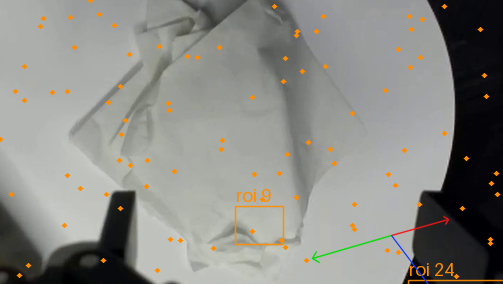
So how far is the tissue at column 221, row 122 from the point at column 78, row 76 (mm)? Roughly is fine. 79 mm
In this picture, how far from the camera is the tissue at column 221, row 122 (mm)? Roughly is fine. 281 mm
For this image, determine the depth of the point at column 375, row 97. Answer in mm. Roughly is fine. 317 mm
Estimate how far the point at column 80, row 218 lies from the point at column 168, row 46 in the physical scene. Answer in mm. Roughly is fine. 109 mm
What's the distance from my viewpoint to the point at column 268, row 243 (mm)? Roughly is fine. 322 mm
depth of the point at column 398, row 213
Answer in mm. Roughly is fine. 351 mm
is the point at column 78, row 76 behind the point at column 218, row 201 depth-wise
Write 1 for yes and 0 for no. 0
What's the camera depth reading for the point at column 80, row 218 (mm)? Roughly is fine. 283 mm
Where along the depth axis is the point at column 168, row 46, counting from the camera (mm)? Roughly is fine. 264 mm
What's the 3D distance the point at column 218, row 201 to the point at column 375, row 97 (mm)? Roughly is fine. 110 mm
